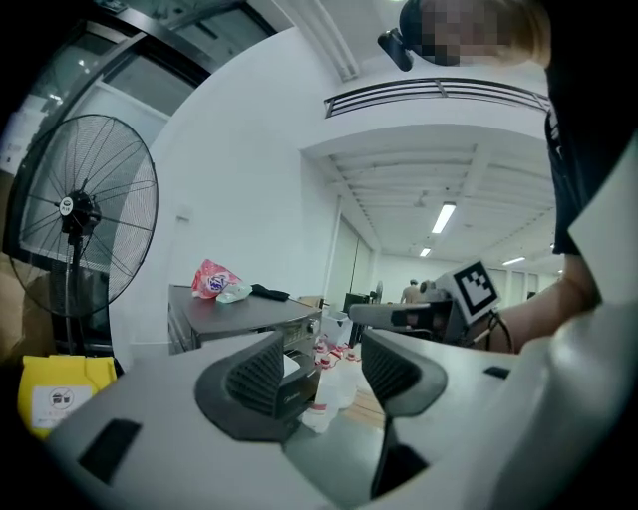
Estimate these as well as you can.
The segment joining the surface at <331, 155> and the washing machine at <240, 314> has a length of 2.32 meters.
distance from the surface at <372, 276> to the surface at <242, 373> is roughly 5.49 meters
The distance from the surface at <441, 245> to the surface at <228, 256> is 5.24 meters.
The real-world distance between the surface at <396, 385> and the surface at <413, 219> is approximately 3.84 meters.
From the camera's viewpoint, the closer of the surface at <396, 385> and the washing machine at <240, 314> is the surface at <396, 385>.
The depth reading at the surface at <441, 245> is 3.89 meters.
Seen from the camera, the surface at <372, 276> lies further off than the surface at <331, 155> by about 3.18 meters.
